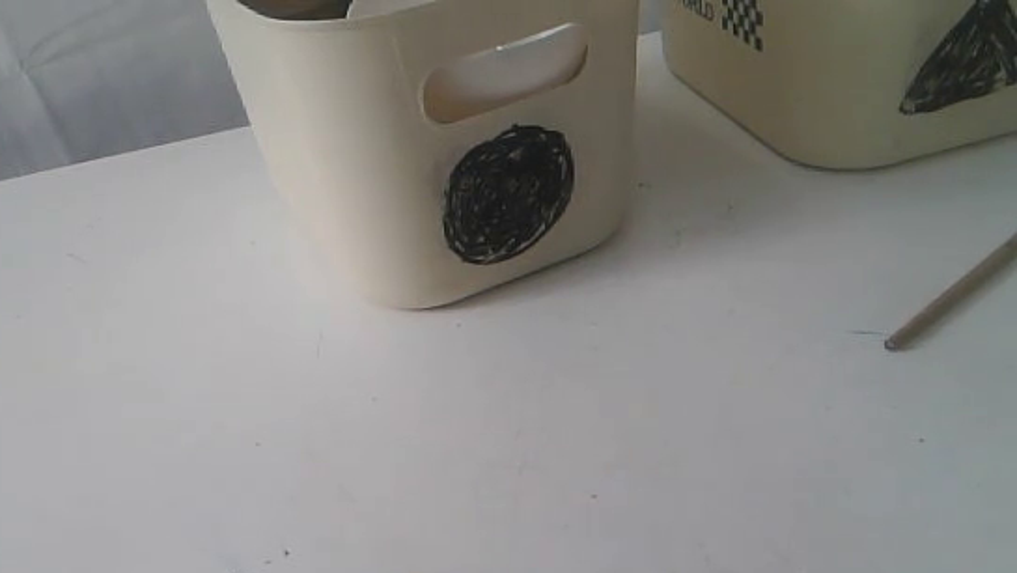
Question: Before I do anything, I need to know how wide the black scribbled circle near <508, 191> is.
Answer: 0.068 m.

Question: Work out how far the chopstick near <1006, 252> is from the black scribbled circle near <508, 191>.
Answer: 0.222 m.

